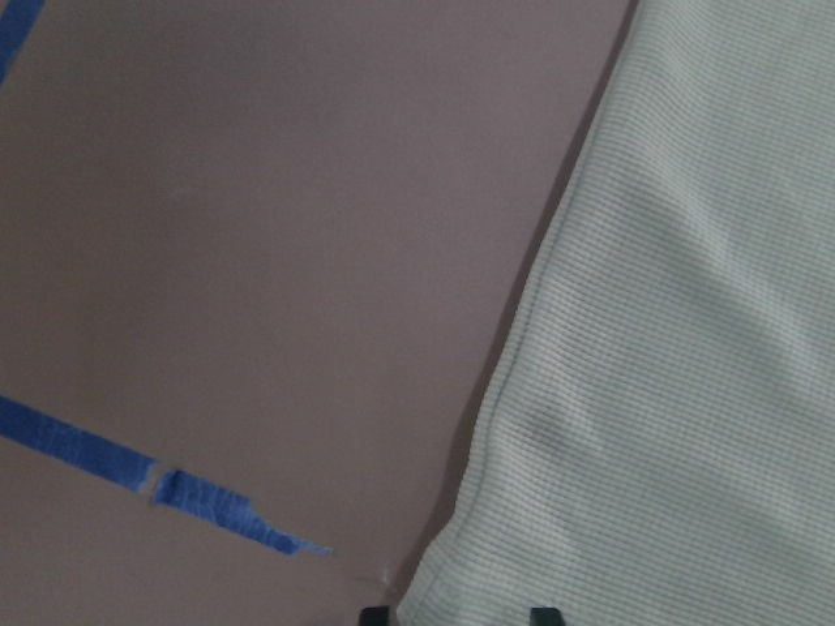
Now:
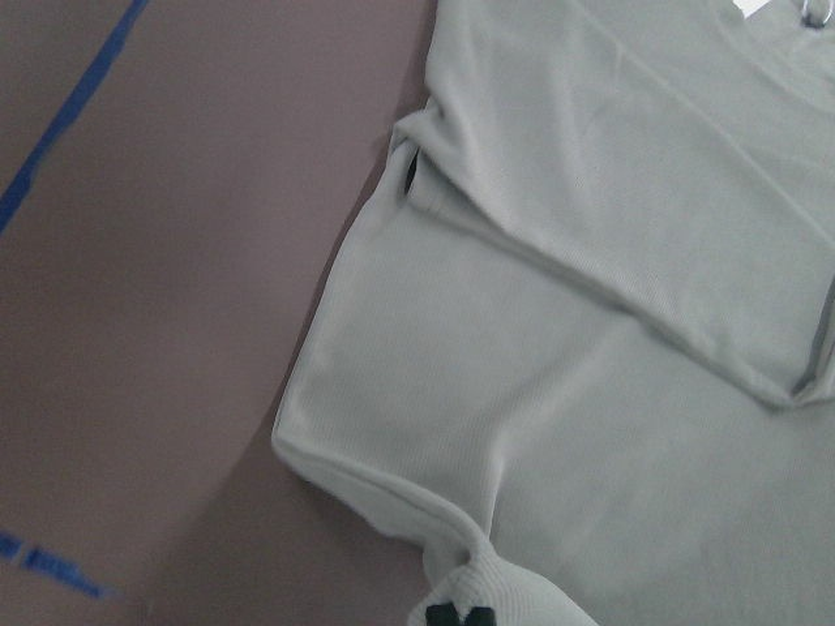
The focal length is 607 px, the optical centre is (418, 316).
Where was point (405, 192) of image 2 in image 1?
out of view
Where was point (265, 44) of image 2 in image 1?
out of view
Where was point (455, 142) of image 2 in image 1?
out of view
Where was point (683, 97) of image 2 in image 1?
out of view
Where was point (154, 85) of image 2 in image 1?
out of view
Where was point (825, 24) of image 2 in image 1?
out of view
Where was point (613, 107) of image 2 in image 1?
out of view
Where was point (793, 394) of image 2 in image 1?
out of view
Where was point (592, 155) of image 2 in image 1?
out of view
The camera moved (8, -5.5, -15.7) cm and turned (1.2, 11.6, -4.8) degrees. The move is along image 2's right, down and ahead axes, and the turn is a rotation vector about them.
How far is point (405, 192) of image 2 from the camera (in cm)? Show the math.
Match in image 1: out of view, so can't triangulate
Estimated depth ≈ 37.3 cm
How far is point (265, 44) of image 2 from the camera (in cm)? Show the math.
Match in image 1: out of view, so can't triangulate
Estimated depth ≈ 36.1 cm
